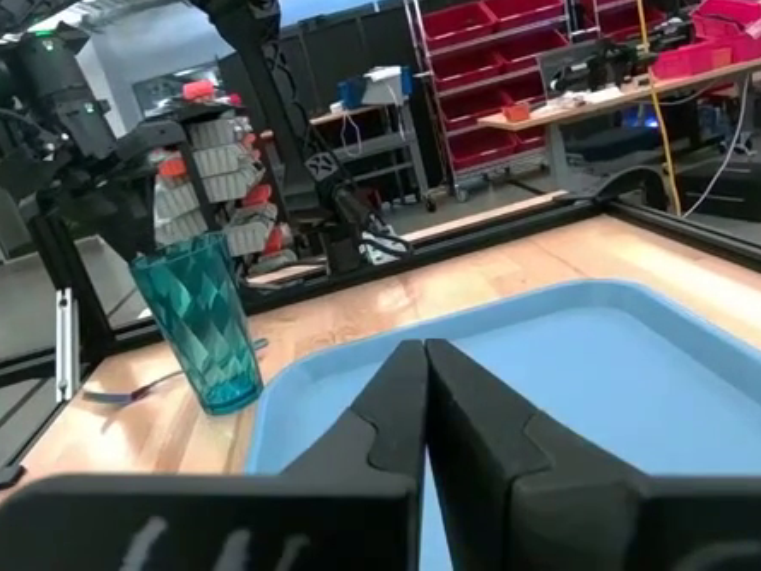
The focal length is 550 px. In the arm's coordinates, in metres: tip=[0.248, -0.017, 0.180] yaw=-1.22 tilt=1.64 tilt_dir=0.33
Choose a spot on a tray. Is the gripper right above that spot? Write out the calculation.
Tray: pixel (659, 385)
Where the gripper would land: below the image
Error right in the image ≈ 0.146 m
Error up in the image ≈ 0.238 m
Image right, in the arm's axes = (cos(yaw), sin(yaw)) = (cos(-1.22), sin(-1.22)) = (0.344, -0.939)
Image up, in the arm's axes = (-sin(yaw), cos(yaw)) = (0.939, 0.344)
Move = error right × image right + error up × image up = 0.146 × (0.344, -0.939) + 0.238 × (0.939, 0.344) = (0.274, -0.055) m
New position = tip + move = (0.248, -0.017) + (0.274, -0.055) = (0.522, -0.072) m
Distance to move = √(0.274² + (-0.055)²) = 0.279 m
Lined up (within 0.02 m)? 0.279 ≥ 0.02, so no
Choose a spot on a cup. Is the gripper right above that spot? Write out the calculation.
Cup: pixel (183, 277)
Where the gripper would land: below the image
Error right in the image ≈ -0.185 m
Error up in the image ≈ 0.342 m
Image right, in the arm's axes = (cos(yaw), sin(yaw)) = (cos(-1.22), sin(-1.22)) = (0.344, -0.939)
Image up, in the arm's axes = (-sin(yaw), cos(yaw)) = (0.939, 0.344)
Move = error right × image right + error up × image up = -0.185 × (0.344, -0.939) + 0.342 × (0.939, 0.344) = (0.257, 0.291) m
New position = tip + move = (0.248, -0.017) + (0.257, 0.291) = (0.505, 0.274) m
Distance to move = √(0.257² + 0.291²) = 0.388 m
Lined up (within 0.02 m)? 0.388 ≥ 0.02, so no
